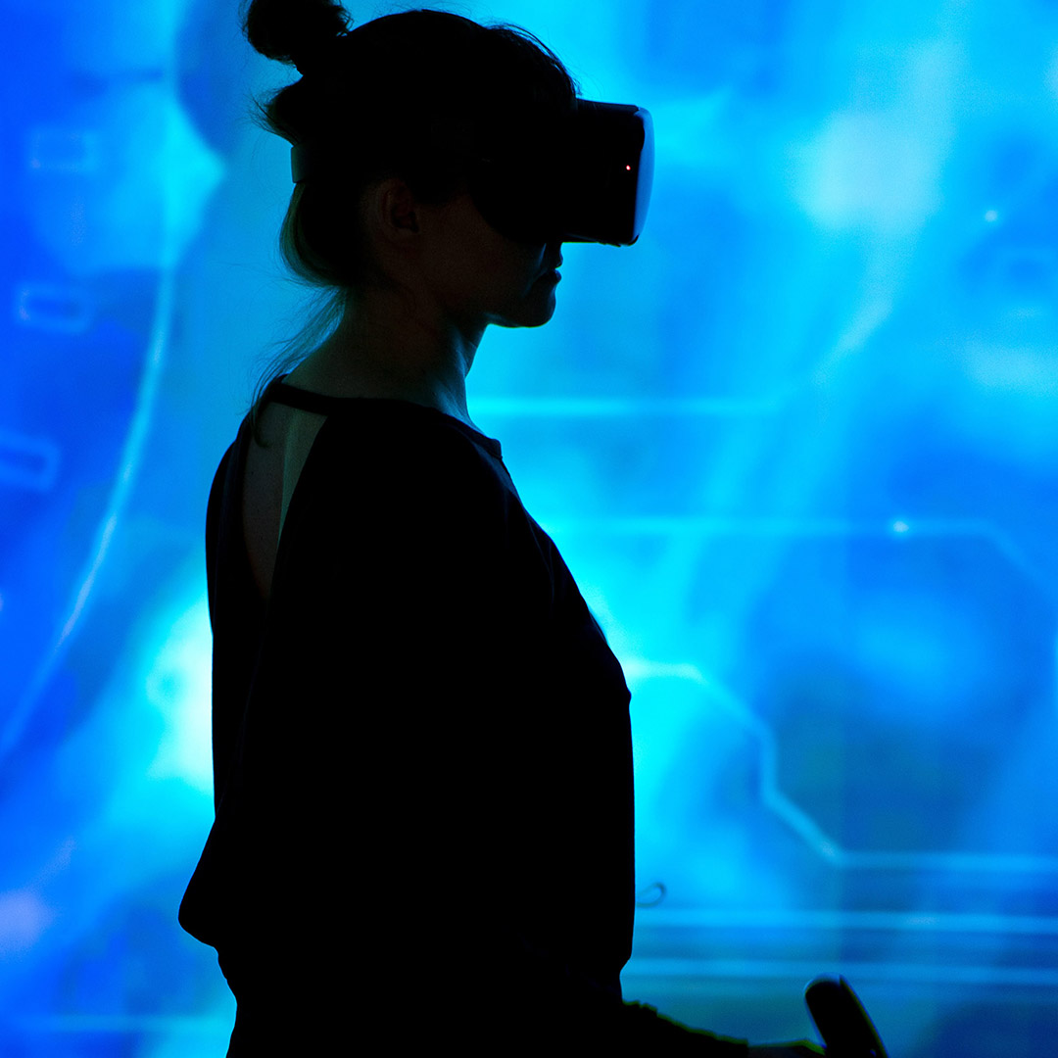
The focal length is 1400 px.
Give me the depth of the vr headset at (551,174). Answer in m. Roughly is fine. 1.03 meters
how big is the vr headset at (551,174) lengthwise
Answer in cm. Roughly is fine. 27 centimeters
